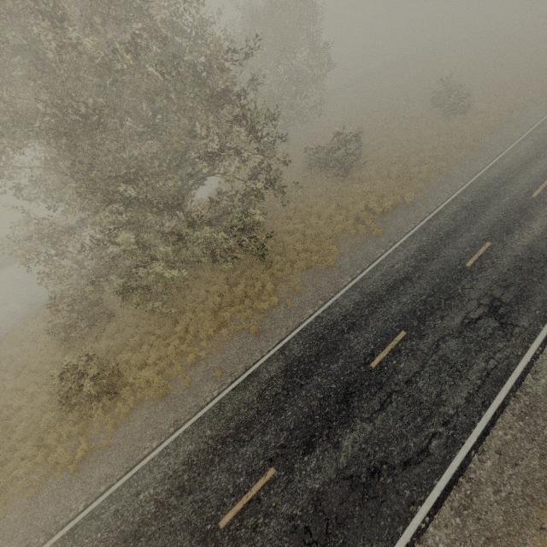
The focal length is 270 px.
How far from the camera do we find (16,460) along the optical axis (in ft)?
39.0

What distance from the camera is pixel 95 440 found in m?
11.8

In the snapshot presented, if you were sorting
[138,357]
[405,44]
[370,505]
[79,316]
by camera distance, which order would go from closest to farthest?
[370,505]
[138,357]
[79,316]
[405,44]

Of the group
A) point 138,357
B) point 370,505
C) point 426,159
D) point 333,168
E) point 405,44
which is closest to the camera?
point 370,505

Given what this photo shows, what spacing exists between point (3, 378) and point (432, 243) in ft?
84.0

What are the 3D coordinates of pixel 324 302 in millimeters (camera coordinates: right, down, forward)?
(2653, 1538, 14266)

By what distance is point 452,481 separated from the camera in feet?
26.7

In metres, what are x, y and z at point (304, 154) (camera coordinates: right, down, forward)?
(3.31, -12.66, 29.03)

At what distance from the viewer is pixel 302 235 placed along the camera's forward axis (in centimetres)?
1930

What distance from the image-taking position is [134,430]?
11.7 m

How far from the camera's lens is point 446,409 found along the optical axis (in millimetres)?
9398

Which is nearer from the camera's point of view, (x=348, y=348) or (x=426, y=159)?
(x=348, y=348)

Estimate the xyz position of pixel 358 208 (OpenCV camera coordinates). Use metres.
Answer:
(6.25, -4.80, 20.09)

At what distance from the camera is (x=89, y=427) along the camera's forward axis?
12.3m

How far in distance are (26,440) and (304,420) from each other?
13.2m

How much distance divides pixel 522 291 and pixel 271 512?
521 inches

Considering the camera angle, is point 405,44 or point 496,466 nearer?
point 496,466

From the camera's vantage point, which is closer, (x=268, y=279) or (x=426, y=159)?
(x=268, y=279)

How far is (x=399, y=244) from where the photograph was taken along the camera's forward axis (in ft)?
52.2
